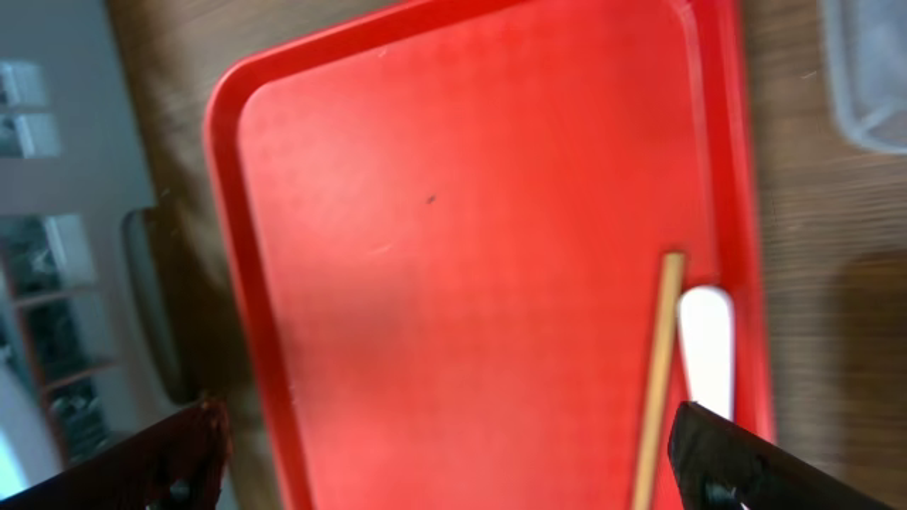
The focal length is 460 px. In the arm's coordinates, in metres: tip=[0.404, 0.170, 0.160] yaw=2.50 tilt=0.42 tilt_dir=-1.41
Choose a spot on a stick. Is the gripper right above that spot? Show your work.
Stick: pixel (672, 262)
Spot straight below the gripper: (542, 276)
Gap right in the image ≈ 0.063 m
Gap up in the image ≈ 0.012 m
Image right, in the arm's axes = (cos(yaw), sin(yaw)) = (cos(2.50), sin(2.50)) = (-0.801, 0.598)
Image up, in the arm's axes = (-sin(yaw), cos(yaw)) = (-0.598, -0.801)
Move = gap right × image right + gap up × image up = 0.063 × (-0.801, 0.598) + 0.012 × (-0.598, -0.801) = (-0.058, 0.028) m
New position = tip + move = (0.404, 0.170) + (-0.058, 0.028) = (0.346, 0.198) m
Length of the move = √((-0.058)² + 0.028²) = 0.064 m
Lined up (within 0.02 m)? 0.064 ≥ 0.02, so no
